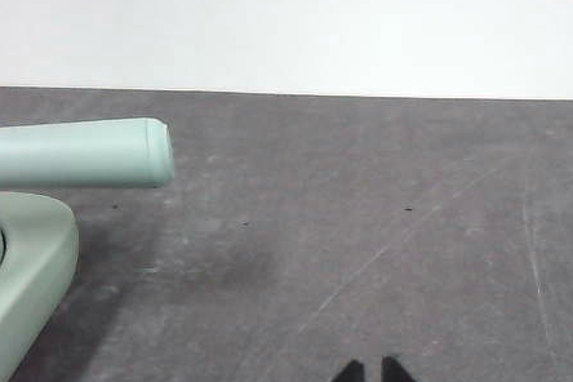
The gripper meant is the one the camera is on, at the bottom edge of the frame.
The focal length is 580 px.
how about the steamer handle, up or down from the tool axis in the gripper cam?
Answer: up
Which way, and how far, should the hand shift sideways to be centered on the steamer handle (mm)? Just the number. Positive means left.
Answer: 131
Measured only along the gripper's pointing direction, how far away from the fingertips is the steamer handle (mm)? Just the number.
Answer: 146
